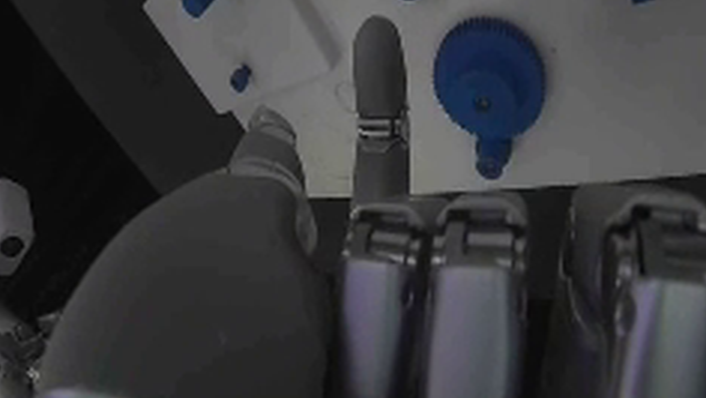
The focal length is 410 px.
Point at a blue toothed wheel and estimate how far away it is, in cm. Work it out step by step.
Pixel: (489, 73)
Edges: (459, 24), (521, 133)
Size in pixels = sqrt((521 - 459)^2 + (133 - 24)^2) = 125 px
True size ≈ 5.6 cm
Depth = focal length * true size / size in pixels = 410 * 5.6 / 125 = 18.4 cm
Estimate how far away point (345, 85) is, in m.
0.269
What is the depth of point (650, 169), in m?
0.175
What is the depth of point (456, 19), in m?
0.197
